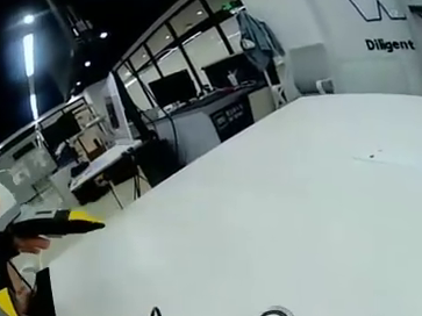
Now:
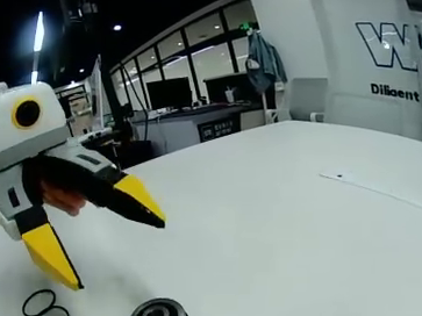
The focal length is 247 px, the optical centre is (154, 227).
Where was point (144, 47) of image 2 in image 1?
[134, 47]
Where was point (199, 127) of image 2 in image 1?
[211, 116]
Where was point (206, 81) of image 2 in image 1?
[204, 69]
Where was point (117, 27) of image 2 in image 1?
[104, 34]
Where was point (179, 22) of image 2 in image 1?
[162, 16]
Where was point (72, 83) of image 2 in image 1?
[72, 97]
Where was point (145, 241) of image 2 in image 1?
[224, 255]
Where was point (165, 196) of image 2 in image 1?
[222, 205]
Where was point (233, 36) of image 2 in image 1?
[219, 19]
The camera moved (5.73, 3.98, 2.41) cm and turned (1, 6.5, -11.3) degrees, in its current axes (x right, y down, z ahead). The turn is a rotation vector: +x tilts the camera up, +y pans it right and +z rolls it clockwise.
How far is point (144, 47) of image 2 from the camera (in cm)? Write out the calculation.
In image 1: (134, 47)
Lens distortion: too large to triangulate
Estimated depth ≈ 404.3 cm
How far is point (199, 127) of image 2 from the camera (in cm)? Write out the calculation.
In image 1: (211, 116)
Lens distortion: too large to triangulate
Estimated depth ≈ 203.1 cm
